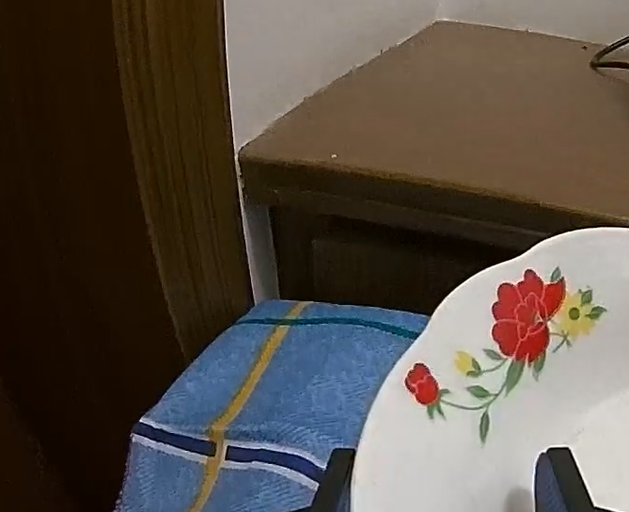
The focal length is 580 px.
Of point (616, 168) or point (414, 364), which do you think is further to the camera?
point (616, 168)

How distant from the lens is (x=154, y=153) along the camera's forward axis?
0.747 feet

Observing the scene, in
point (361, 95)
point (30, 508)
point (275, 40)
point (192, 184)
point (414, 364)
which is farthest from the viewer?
point (30, 508)

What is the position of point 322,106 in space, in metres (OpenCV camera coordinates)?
(0.002, -0.091, 0.350)

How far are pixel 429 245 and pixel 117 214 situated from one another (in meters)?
0.149

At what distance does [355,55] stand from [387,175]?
18.1 centimetres

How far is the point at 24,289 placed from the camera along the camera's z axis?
1.024 feet

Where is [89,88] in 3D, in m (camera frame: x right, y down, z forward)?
(-0.091, -0.066, 0.210)

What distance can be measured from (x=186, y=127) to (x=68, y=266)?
99 mm

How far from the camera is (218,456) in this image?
0.679ft

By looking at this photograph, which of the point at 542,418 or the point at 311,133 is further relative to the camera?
the point at 311,133

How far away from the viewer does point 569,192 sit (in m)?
0.250

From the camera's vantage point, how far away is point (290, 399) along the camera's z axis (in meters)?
0.218

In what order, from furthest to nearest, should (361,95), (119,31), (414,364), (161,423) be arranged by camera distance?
(361,95), (161,423), (119,31), (414,364)

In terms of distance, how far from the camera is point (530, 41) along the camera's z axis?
51.7 cm

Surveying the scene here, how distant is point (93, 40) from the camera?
19.7cm

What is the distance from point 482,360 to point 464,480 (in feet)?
0.100

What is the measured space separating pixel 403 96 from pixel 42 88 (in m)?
0.229

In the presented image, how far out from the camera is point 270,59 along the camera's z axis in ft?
0.992

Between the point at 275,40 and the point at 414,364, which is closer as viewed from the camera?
the point at 414,364

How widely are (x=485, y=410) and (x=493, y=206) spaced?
0.480 ft

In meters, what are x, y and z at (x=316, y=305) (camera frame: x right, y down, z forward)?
(0.001, 0.024, 0.279)

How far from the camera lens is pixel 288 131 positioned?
317 millimetres
